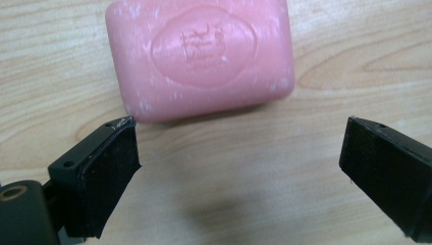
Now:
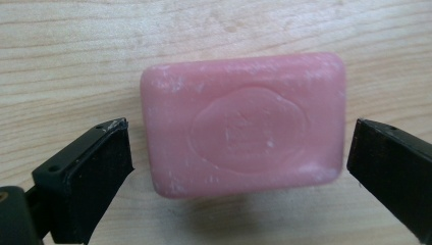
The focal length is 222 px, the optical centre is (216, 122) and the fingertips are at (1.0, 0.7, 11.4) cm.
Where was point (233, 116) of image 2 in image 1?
[188, 35]
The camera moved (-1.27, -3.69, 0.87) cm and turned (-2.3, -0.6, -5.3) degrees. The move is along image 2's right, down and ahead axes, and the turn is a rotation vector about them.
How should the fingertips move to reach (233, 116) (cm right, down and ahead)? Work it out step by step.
Same point in image 1: (188, 35)
Lens distortion: small
Without the rotation = (188, 35) rotated by (2.3, 0.6, 5.3) degrees = (199, 23)
Parallax in y = 23 - 116 = -93 px
Pixels from centre = 23 - 122 = -99 px
Depth = (focal length * move down - pixels from centre * move ahead) / parallax = (222 * (-3.69) - (-99) * 0.87) / (-93) = (-819.18 - (-86.13)) / (-93) = -733.05 / (-93) = 7.9 cm
Right of the camera = (x - centre x) * depth / focal length = (233 - 216) * 7.9 / 222 = 0.6 cm
Down from the camera = (y - centre y) * depth / focal length = (116 - 122) * 7.9 / 222 = -0.2 cm
Offset = (right, down, depth) - fingertips = (0.6, -0.2, 7.9) - (1.0, 0.7, 11.4) = (-0.4, -0.9, -3.5) cm
Between the fingers? no
